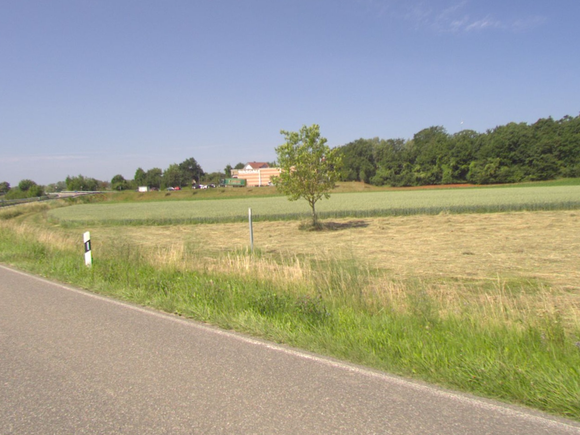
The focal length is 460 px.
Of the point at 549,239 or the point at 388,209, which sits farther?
the point at 388,209

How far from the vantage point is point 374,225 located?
30758mm

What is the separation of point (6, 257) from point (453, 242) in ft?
56.8

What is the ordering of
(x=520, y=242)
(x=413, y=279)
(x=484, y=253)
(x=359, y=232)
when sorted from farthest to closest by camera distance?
(x=359, y=232) → (x=520, y=242) → (x=484, y=253) → (x=413, y=279)

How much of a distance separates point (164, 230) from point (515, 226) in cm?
2341

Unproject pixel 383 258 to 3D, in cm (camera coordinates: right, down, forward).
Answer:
(345, 145, 1690)

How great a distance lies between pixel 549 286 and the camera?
35.4 feet

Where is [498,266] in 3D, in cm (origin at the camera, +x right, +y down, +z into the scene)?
(623, 142, 1374)

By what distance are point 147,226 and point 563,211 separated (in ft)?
111

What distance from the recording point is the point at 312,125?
27.8 m

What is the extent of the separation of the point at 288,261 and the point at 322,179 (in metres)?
13.0

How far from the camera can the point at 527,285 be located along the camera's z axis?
11.1 m

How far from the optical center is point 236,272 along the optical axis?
15.3 metres

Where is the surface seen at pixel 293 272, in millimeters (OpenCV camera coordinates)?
(134, 1667, 14532)

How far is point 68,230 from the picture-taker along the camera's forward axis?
123ft

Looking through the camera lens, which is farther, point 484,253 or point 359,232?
point 359,232

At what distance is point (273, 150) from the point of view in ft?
97.4

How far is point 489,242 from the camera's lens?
20.4 metres

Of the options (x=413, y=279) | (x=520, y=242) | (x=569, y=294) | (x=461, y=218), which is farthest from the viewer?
(x=461, y=218)

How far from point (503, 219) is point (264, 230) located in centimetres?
1636

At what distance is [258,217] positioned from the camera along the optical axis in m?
39.0

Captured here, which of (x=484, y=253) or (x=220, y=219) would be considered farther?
(x=220, y=219)

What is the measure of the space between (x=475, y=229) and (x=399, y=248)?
733cm
